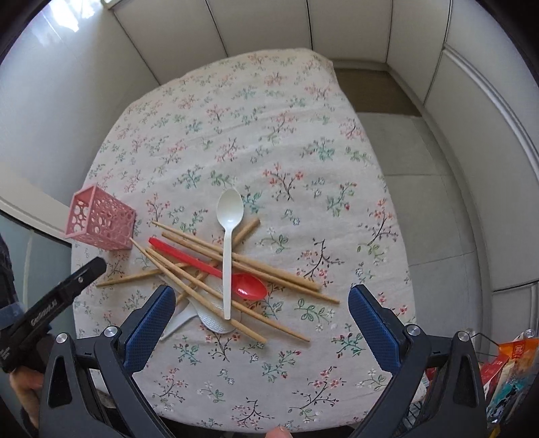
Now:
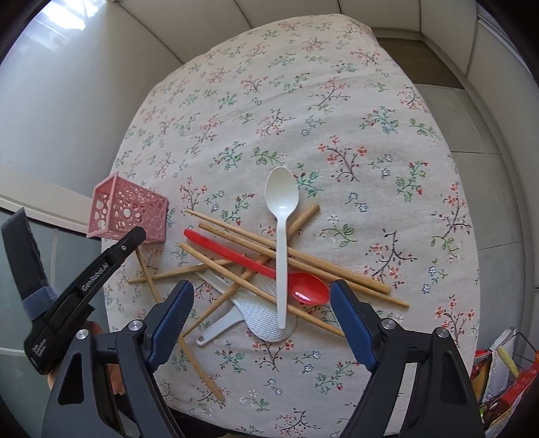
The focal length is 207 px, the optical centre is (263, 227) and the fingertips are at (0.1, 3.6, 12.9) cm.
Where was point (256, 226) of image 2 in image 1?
[209, 236]
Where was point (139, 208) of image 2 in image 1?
[111, 217]
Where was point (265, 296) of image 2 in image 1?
[215, 294]
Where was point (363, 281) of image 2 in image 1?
[296, 281]
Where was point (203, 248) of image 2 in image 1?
[164, 253]
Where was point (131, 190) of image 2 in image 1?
[107, 200]
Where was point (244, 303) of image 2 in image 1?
[197, 300]
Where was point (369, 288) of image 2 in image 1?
[302, 287]
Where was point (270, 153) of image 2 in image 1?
[224, 176]
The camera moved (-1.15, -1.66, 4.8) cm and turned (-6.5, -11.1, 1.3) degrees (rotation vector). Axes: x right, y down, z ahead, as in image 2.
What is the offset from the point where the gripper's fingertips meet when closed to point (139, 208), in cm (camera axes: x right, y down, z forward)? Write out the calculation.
In image 1: (111, 217)
Lens distortion: too large to triangulate
Estimated depth ≈ 23.5 cm
Right of the camera ≈ -16.2 cm
Down from the camera ≈ -2.5 cm
From the fingertips = (right, down, depth) − fingertips = (-16.2, -2.5, 23.5) − (0.1, 3.6, 12.9) = (-16.3, -6.1, 10.6) cm
If I closed now, would that point be between the fingertips? no
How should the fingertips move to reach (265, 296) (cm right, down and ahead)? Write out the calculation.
In image 1: (215, 294)
Lens distortion: small
Without the rotation = (215, 294) rotated by (6.5, 11.1, -1.3) degrees = (258, 268)
Shift in y = 268 − 296 = -28 px
Pixels from centre = 268 − 227 = 41 px
Depth = (focal length × move down − pixels from centre × move ahead) / shift = (207 × (-1.66) − 41 × 4.8) / (-28) = (-343.62 − 196.8) / (-28) = -540.42 / (-28) = 19.3 cm
Right of the camera ≈ 0.2 cm
Down from the camera ≈ 6.7 cm
From the fingertips = (right, down, depth) − fingertips = (0.2, 6.7, 19.3) − (0.1, 3.6, 12.9) = (0.1, 3.1, 6.4) cm
If I closed now, would that point be between the fingertips? no
